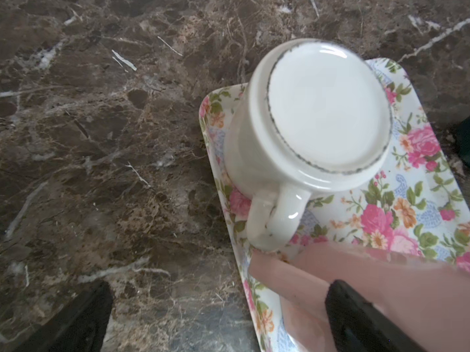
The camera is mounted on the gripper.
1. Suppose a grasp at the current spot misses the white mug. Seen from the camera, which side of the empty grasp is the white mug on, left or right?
right
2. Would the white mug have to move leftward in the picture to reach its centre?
yes
